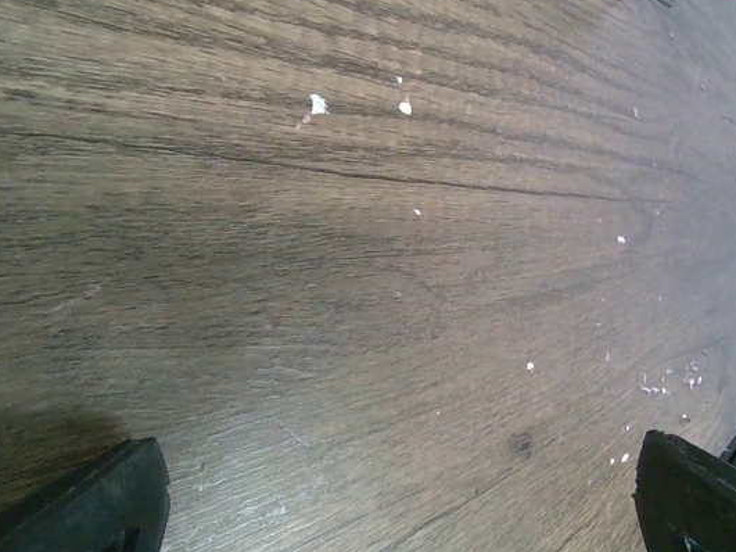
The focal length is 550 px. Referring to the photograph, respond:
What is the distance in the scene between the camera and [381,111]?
14.9 cm

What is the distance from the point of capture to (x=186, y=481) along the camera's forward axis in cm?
10.6

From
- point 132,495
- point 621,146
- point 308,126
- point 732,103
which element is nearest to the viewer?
point 132,495

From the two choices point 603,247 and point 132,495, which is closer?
point 132,495

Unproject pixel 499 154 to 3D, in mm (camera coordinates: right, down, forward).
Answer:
(47, -43, 189)

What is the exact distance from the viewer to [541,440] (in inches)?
7.76

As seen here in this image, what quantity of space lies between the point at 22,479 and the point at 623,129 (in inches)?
11.20

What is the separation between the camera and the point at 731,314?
40.9 centimetres

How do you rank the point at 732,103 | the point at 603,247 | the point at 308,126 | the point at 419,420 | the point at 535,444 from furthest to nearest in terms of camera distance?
1. the point at 732,103
2. the point at 603,247
3. the point at 535,444
4. the point at 419,420
5. the point at 308,126

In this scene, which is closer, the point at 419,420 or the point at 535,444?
the point at 419,420

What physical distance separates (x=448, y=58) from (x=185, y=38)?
9.1 cm

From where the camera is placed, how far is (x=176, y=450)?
10.5cm

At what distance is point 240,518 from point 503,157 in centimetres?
14.2

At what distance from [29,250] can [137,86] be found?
0.036m

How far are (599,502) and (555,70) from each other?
0.186m

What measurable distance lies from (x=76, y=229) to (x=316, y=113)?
6.2 cm

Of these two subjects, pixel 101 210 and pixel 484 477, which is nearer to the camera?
pixel 101 210

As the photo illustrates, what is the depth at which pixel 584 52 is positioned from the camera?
0.246 m

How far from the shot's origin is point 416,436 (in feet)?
0.495

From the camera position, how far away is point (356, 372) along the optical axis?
0.137 meters

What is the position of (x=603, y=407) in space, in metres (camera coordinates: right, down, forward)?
(0.105, 0.058, 0.236)

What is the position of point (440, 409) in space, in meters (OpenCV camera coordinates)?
(0.021, 0.039, 0.158)

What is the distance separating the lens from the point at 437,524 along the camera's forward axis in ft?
0.508
